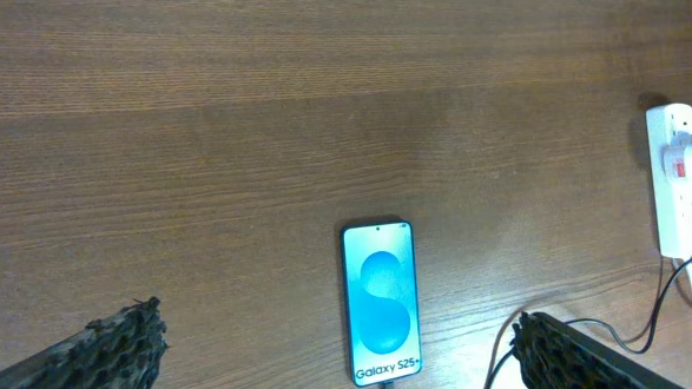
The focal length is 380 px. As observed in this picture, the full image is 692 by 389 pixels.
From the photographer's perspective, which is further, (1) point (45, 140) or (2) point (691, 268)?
(2) point (691, 268)

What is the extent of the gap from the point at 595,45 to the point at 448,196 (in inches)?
11.80

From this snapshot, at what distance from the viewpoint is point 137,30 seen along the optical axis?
324mm

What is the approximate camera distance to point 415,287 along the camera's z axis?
390mm

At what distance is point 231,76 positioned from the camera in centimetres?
34.8

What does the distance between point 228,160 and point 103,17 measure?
155 millimetres

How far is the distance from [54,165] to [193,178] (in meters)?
0.104

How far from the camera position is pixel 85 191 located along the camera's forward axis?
0.309 meters

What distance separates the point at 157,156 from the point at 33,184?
0.092 meters

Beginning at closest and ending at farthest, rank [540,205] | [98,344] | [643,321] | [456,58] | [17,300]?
[98,344] < [17,300] < [456,58] < [540,205] < [643,321]

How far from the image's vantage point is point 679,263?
0.532 meters

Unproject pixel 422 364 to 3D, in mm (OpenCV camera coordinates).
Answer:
(81, 179, 400)

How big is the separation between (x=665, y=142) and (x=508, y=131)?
0.792ft

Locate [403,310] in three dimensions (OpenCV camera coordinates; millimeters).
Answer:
(58, 117, 386)

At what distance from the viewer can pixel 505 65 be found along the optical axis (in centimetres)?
44.5

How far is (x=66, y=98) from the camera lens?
307 mm

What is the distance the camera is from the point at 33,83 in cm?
30.0

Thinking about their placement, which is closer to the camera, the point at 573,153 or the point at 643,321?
the point at 573,153

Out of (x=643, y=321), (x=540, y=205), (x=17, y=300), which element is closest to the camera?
(x=17, y=300)

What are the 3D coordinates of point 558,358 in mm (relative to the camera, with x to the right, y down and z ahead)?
(45, 35, 79)

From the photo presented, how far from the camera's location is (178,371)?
327 millimetres

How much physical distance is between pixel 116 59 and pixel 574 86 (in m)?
0.508

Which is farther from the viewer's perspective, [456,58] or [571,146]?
[571,146]
